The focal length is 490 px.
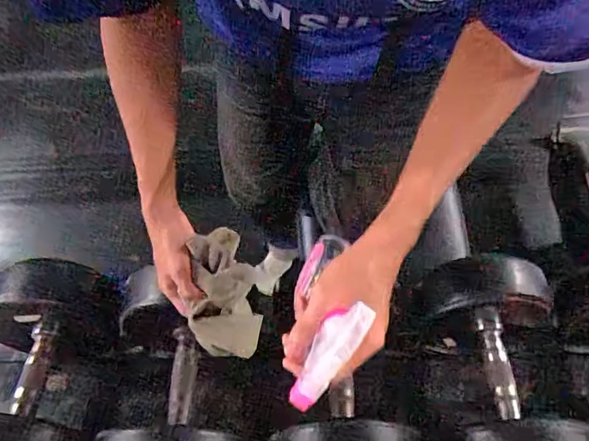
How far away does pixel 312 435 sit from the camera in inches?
22.63

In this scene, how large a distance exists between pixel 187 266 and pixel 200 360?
17.3 centimetres

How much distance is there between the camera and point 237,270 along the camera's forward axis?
0.59 m

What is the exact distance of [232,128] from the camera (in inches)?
31.28

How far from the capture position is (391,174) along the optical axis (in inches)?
27.66

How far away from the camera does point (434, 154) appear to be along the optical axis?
417 mm

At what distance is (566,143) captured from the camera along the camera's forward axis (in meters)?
1.51

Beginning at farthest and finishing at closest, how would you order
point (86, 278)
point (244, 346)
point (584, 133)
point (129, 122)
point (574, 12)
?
point (584, 133) → point (86, 278) → point (244, 346) → point (129, 122) → point (574, 12)

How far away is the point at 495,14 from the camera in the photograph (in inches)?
15.76

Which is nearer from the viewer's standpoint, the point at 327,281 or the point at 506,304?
the point at 327,281

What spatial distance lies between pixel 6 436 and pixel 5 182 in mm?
1343

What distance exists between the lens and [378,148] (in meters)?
0.70

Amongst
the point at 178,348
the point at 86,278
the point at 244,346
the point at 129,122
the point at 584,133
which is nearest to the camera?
the point at 129,122

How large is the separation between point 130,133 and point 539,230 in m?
1.33

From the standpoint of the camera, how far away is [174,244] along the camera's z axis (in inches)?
22.14

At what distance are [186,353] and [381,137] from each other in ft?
1.33

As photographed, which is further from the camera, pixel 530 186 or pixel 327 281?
pixel 530 186

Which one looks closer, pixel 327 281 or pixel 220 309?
pixel 327 281

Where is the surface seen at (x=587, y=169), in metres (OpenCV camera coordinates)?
(0.871, -0.151, 1.457)

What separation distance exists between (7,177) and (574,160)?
187.0 cm

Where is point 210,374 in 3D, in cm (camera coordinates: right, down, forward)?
(-11.3, 20.7, 65.7)

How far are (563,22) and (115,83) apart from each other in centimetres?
41.9

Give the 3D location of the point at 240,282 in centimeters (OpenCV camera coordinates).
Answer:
(-6.5, 7.4, 58.9)
